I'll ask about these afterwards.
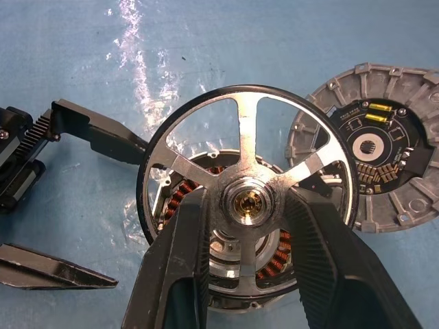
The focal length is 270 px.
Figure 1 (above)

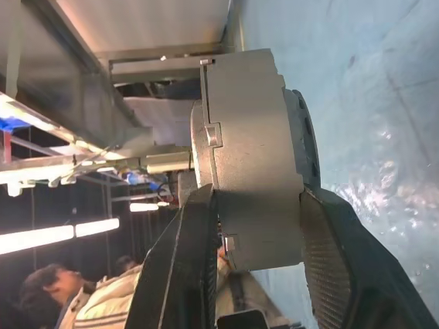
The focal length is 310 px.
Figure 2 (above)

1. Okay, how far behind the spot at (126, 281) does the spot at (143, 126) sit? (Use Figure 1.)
around 49 mm
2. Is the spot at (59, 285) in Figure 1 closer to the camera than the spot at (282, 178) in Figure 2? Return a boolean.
false
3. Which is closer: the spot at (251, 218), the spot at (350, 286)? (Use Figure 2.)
the spot at (350, 286)
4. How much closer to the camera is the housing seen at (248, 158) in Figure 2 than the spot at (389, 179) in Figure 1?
53 mm
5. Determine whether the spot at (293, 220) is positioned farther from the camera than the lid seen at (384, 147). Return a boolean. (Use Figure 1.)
false
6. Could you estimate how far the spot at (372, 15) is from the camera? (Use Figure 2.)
around 215 mm
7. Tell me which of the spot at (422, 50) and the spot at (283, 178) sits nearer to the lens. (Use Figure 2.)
the spot at (283, 178)
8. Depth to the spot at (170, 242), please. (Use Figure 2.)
around 71 mm
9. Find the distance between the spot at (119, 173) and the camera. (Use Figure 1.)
around 199 mm
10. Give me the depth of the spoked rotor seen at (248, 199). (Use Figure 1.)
around 95 mm
